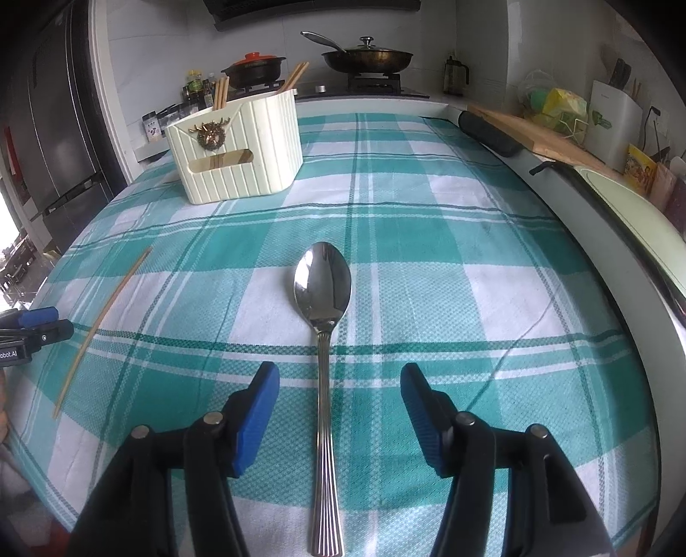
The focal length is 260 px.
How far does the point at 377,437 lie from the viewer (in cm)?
12.6

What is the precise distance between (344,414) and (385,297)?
0.089 m

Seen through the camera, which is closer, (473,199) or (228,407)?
(228,407)

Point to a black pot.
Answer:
(255,69)

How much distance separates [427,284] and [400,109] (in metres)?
0.630

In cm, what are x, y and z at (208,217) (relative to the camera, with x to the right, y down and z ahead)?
(-16.4, -9.9, 29.2)

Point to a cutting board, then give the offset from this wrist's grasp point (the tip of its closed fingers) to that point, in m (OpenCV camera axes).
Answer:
[536,137], offset (0.307, -0.285, 0.137)

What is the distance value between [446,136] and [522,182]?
0.225m

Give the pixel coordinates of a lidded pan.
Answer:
(366, 58)

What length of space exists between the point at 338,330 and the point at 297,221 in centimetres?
14.1

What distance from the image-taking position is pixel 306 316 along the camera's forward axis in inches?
7.05

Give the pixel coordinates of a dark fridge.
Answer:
[55, 141]

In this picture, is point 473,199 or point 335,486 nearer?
point 335,486

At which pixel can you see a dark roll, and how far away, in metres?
(489, 133), 0.361 metres

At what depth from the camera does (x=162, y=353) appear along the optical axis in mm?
168

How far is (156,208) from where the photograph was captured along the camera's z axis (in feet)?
1.119

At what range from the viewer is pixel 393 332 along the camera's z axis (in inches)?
6.68

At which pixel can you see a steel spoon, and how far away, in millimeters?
(322, 309), 180 millimeters

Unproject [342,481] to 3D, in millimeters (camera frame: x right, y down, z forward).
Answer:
(2, 95, 111)

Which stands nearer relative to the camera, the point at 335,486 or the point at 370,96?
the point at 335,486

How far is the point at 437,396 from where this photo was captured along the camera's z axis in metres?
0.085

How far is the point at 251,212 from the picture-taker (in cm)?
28.6

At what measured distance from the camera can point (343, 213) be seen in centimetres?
26.7
